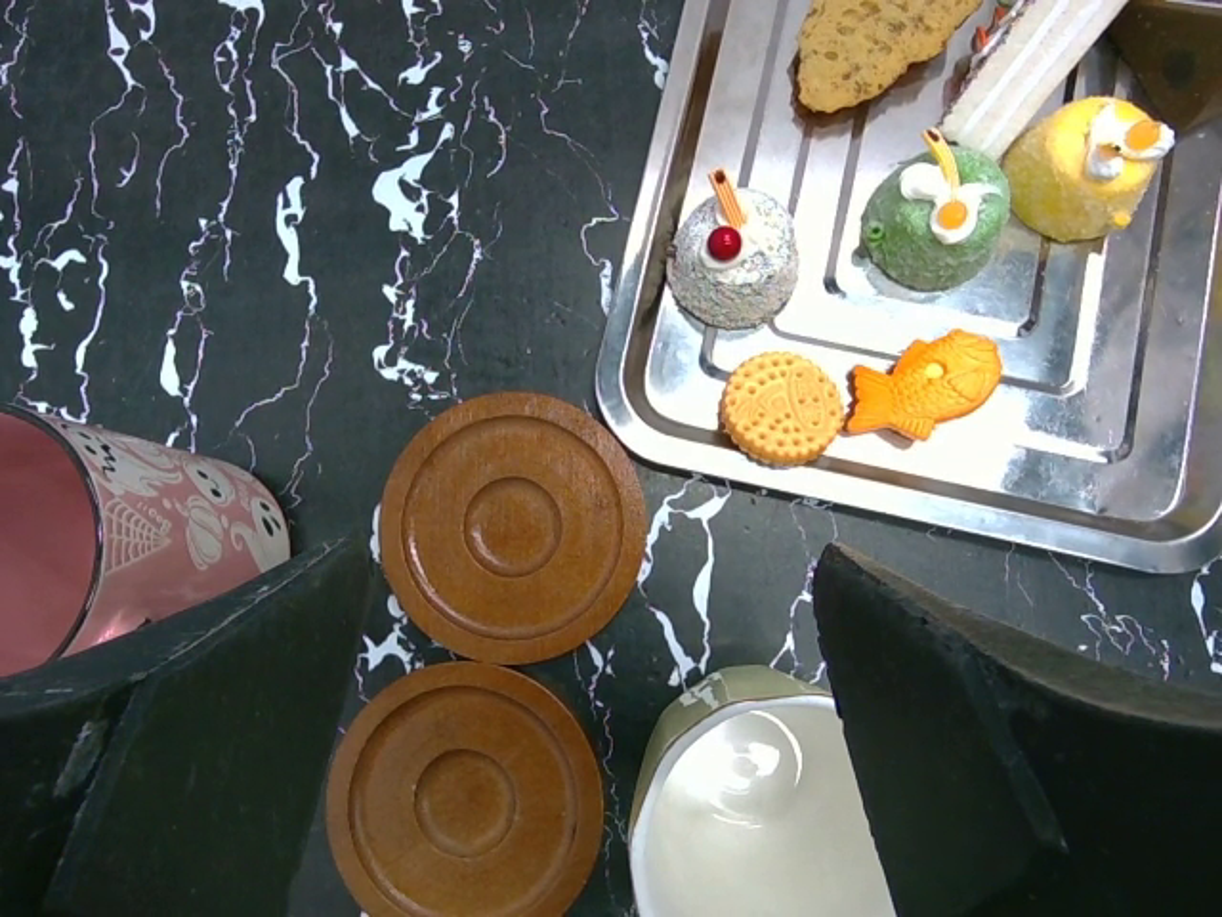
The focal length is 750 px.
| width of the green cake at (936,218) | 4.9 centimeters |
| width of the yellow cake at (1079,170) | 5.1 centimeters |
